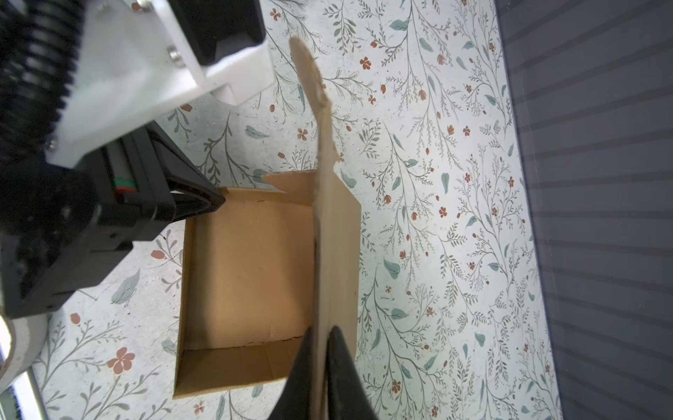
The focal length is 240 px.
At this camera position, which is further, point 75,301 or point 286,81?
point 286,81

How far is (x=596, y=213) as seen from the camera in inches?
16.36

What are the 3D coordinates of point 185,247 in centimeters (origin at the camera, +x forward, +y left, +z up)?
(20.2, 12.0, -3.3)

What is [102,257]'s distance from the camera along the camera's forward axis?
95 mm

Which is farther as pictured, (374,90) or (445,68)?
(445,68)

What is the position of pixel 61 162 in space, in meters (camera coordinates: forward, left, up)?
(0.088, 0.099, 0.015)

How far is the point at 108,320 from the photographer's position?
0.657 ft

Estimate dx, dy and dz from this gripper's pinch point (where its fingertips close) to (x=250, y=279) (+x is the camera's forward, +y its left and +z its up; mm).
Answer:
(144, 77, -18)

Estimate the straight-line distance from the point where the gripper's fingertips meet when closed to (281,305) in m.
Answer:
0.166

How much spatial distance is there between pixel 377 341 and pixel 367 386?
0.054 m

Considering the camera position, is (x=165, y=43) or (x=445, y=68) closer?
(x=165, y=43)

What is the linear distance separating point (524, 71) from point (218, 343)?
2.170 ft

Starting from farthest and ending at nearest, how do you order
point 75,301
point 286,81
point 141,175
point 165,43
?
point 286,81
point 75,301
point 141,175
point 165,43

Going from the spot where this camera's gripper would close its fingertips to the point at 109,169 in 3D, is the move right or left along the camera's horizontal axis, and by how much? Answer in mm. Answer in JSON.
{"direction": "left", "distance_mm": 92}

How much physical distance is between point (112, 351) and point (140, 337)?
0.020m

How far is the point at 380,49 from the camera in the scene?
0.330 meters

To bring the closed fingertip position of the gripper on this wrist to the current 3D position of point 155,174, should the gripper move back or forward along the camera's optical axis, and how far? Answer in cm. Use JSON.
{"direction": "forward", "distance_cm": 2.2}

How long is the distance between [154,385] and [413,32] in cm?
51.2

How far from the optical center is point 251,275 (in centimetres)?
23.9

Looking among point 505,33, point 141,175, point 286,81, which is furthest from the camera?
point 505,33

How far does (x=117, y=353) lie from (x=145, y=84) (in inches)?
8.96

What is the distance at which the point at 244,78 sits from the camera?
0.321 feet

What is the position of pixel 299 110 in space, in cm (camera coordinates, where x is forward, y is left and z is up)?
(27.7, 3.1, 10.5)

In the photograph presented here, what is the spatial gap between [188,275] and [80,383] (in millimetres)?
109

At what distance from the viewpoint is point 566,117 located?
1.390 feet

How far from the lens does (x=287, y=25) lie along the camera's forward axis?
275 millimetres

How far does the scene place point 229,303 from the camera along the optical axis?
0.758 ft
